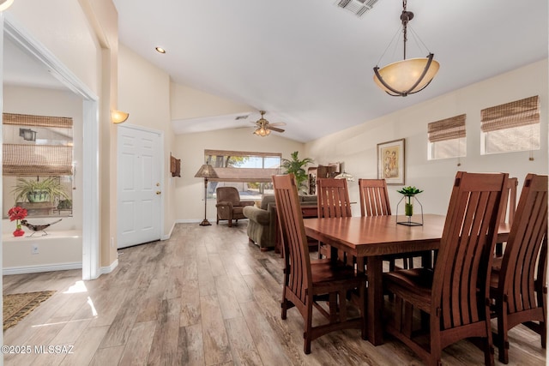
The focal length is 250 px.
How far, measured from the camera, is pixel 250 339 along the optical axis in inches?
69.9

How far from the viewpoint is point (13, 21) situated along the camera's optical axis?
148 cm

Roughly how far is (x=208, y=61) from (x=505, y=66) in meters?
4.07

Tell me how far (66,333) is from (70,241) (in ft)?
5.63

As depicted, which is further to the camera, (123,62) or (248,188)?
(248,188)

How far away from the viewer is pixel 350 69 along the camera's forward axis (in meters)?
3.60

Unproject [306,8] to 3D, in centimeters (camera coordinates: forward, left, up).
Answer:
(266, -34, 183)

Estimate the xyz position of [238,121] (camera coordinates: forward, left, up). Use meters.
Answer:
(6.92, 0.99, 1.68)

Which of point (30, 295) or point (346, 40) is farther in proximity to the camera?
point (346, 40)

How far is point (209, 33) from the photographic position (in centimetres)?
352

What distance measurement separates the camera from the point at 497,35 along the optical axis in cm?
246

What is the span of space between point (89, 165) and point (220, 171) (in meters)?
4.92

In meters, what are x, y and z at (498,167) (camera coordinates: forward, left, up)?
(2.99, -2.64, 0.18)

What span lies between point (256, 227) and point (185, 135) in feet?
13.8

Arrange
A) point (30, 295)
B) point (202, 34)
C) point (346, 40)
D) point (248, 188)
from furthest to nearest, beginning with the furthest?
point (248, 188) > point (202, 34) > point (346, 40) > point (30, 295)

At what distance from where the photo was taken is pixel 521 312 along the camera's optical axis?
1.68m

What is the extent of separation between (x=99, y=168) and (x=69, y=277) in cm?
130

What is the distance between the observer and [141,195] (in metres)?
4.58

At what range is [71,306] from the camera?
7.36ft

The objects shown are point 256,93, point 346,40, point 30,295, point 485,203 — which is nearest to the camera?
point 485,203

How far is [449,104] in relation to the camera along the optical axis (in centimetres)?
355

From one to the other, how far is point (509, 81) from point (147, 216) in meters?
5.60

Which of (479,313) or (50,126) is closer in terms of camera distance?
(479,313)
